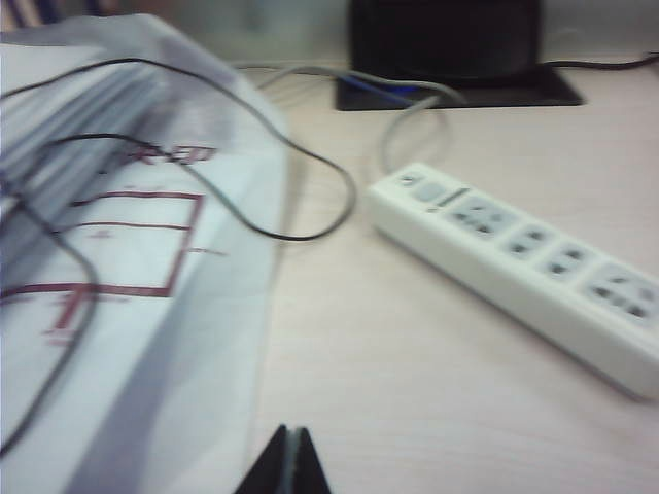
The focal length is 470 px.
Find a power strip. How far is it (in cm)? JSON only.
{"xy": [587, 301], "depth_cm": 23.0}
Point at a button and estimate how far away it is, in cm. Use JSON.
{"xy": [430, 190], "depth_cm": 31.0}
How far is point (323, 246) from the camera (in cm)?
32.5
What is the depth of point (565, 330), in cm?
23.7
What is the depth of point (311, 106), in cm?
50.6
